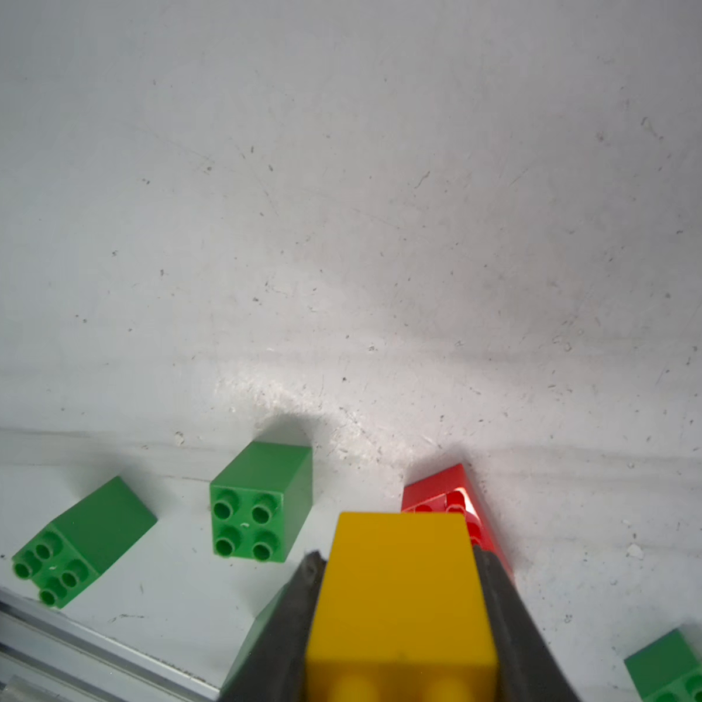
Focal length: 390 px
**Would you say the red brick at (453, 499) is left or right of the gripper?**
Right.

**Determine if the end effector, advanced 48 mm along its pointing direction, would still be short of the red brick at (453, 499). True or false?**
True.

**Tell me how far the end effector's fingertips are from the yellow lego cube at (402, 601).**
24 mm.

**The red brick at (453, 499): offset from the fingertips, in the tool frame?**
22 mm right; 45 mm down; 66 mm forward.

